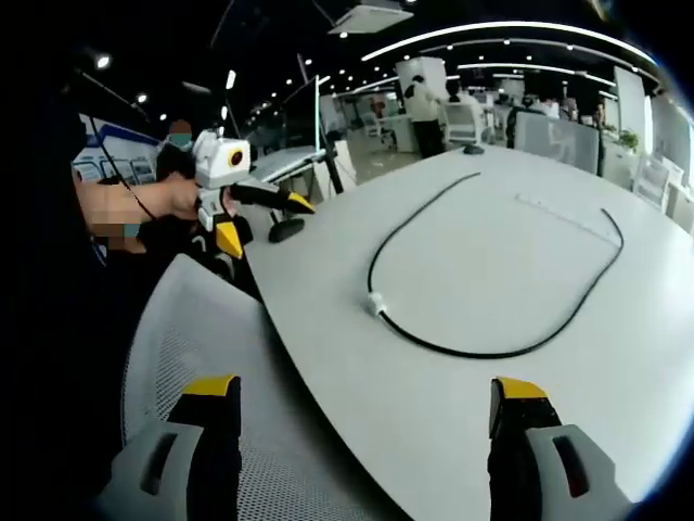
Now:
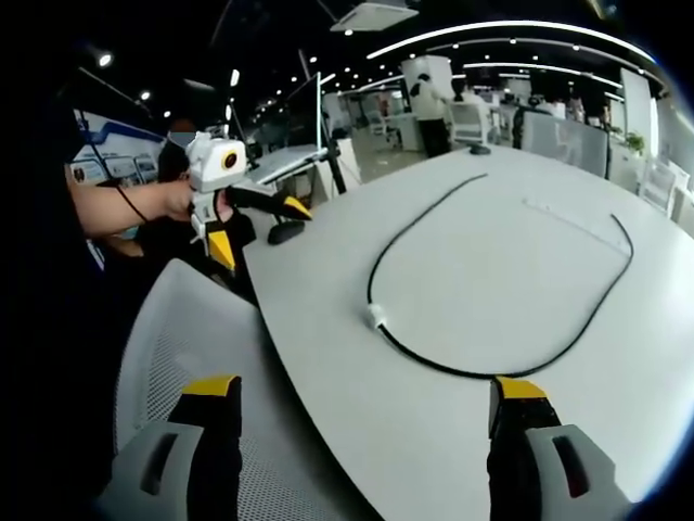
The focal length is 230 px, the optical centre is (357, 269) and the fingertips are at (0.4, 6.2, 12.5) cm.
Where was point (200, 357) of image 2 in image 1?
[205, 354]
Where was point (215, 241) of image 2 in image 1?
[223, 231]
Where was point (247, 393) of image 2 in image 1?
[250, 390]
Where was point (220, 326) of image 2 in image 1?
[225, 321]
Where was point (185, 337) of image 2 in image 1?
[192, 333]
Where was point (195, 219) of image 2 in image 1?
[203, 213]
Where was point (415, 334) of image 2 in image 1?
[414, 320]
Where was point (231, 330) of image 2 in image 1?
[236, 325]
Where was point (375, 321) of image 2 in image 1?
[376, 308]
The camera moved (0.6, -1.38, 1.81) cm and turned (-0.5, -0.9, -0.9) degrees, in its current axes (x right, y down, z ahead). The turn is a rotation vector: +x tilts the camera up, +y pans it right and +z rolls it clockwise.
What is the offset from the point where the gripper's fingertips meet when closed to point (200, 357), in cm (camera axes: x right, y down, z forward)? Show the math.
In image 1: (205, 354)
Lens distortion: too large to triangulate
Depth by eye ≈ 21.3 cm
Right of the camera ≈ -19.0 cm
Down from the camera ≈ 10.6 cm
Offset = (right, down, depth) - fingertips = (-19.0, 10.6, 21.3) - (0.4, 6.2, 12.5) = (-19.4, 4.4, 8.8) cm
Would the fingertips close on that exact spot? no
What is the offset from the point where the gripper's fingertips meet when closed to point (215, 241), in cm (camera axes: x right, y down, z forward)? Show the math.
In image 1: (223, 231)
Lens distortion: too large to triangulate
Depth by eye ≈ 21.9 cm
Right of the camera ≈ -15.9 cm
Down from the camera ≈ -3.1 cm
Offset = (right, down, depth) - fingertips = (-15.9, -3.1, 21.9) - (0.4, 6.2, 12.5) = (-16.3, -9.3, 9.4) cm
Would the fingertips close on that exact spot? no
